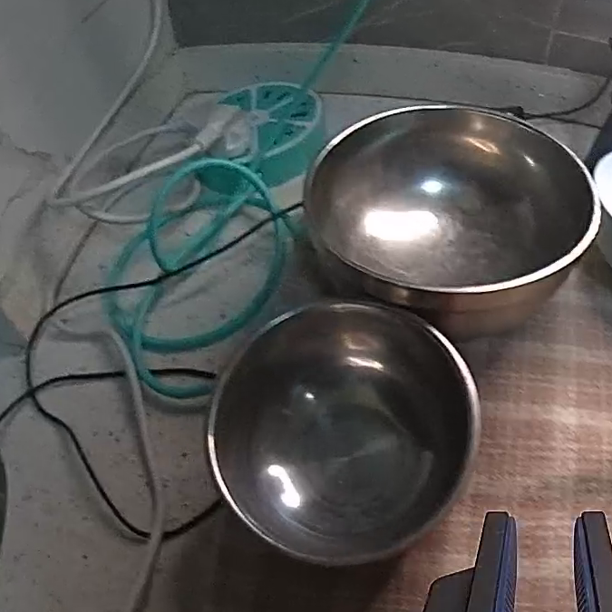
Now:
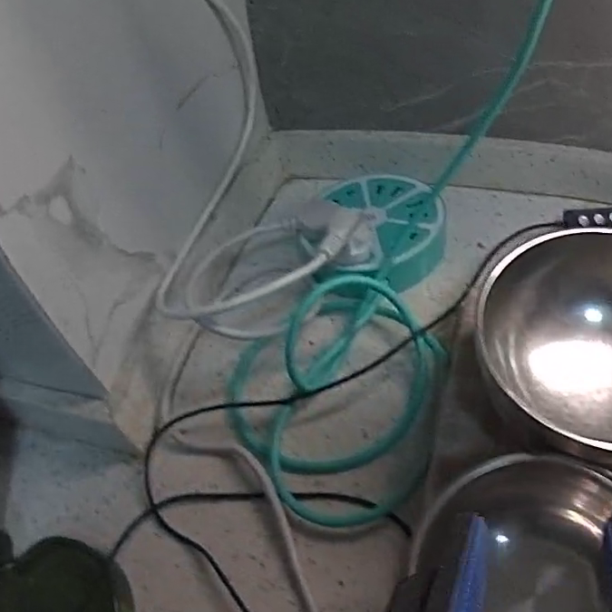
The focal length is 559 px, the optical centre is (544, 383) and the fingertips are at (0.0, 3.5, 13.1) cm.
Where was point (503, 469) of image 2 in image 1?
[308, 315]
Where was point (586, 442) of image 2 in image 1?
[401, 285]
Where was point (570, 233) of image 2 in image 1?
[414, 109]
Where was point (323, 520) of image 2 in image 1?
[173, 393]
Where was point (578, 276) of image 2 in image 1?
[419, 147]
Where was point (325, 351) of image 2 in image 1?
[196, 238]
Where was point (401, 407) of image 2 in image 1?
[259, 288]
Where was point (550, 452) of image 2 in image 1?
[365, 301]
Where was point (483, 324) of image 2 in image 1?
[314, 186]
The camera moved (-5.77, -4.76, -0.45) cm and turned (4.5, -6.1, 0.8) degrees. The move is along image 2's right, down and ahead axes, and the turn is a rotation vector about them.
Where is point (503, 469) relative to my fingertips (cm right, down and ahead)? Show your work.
Match in image 1: (308, 315)
Lens distortion: too large to triangulate
Depth by eye ≈ 23.7 cm
Right of the camera = (x - centre x) × depth / focal length = (503 - 544) × 23.7 / 559 = -1.7 cm
Down from the camera = (y - centre y) × depth / focal length = (469 - 383) × 23.7 / 559 = 3.6 cm
From the fingertips = (right, down, depth) - fingertips = (-1.7, 3.6, 23.7) - (0.0, 3.5, 13.1) = (-1.7, 0.1, 10.6) cm
If I closed now, would that point be between the fingertips? no
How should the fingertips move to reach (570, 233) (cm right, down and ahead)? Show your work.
Match in image 1: (414, 109)
Lens distortion: too large to triangulate
Depth by eye ≈ 30.6 cm
Right of the camera ≈ 1.5 cm
Down from the camera ≈ -8.4 cm
From the fingertips = (right, down, depth) - fingertips = (1.5, -8.4, 30.6) - (0.0, 3.5, 13.1) = (1.5, -11.9, 17.5) cm
If I closed now, would that point be between the fingertips? no
